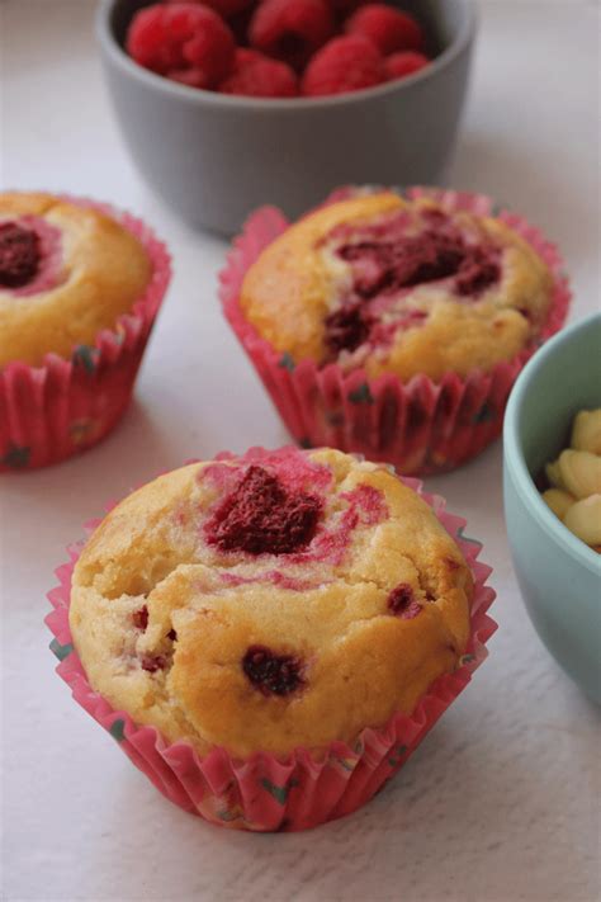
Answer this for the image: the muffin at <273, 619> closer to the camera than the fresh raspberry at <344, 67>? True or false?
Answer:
True.
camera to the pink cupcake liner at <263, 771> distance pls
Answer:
The pink cupcake liner at <263, 771> sits 0.305 m from the camera.
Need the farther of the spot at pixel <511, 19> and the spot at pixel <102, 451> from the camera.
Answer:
Of the spot at pixel <511, 19> and the spot at pixel <102, 451>, the more remote from the camera is the spot at pixel <511, 19>.
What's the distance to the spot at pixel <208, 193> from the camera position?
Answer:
From where the picture was taken, the spot at pixel <208, 193> is about 0.448 m away.
